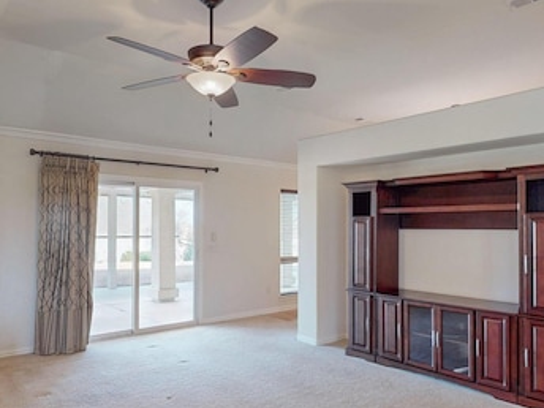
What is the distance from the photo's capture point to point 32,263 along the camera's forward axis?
202 inches

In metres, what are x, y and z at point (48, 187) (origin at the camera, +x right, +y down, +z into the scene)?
(-2.55, -0.18, 5.16)

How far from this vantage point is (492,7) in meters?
3.15

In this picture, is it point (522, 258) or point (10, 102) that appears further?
point (10, 102)

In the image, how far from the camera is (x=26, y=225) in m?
5.11

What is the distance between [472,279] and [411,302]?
2.21ft

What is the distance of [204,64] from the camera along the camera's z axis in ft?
8.60

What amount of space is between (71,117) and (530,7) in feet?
14.4

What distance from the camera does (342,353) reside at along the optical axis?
503cm

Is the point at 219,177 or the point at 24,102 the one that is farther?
the point at 219,177

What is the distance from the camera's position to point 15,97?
4.49 meters

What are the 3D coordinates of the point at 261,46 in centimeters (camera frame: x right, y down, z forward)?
(-6, -81, 239)

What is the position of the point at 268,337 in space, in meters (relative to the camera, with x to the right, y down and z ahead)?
(-0.06, 1.72, 5.76)

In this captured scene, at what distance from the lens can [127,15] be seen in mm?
3206

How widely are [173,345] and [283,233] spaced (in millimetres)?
3098

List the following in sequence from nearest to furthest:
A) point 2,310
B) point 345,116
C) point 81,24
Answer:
point 81,24
point 2,310
point 345,116

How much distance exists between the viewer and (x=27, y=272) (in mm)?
5097

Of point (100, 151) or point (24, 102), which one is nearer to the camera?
point (24, 102)

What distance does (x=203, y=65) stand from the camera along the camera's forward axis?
8.63ft

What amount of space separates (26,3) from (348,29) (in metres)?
2.22

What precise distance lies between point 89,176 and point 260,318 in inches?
129

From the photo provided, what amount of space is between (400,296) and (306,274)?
1.31m

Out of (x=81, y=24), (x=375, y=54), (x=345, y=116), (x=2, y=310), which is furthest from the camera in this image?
(x=345, y=116)
